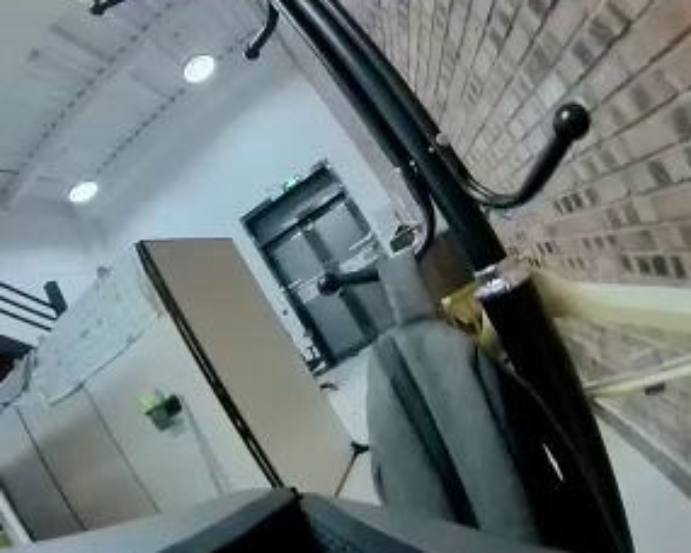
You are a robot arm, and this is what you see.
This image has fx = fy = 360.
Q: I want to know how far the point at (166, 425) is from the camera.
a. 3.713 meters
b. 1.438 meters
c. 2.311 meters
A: b
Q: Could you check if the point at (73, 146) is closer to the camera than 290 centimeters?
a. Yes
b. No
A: b
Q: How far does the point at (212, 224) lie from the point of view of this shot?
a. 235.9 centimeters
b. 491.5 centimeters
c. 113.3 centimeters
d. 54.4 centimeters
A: b
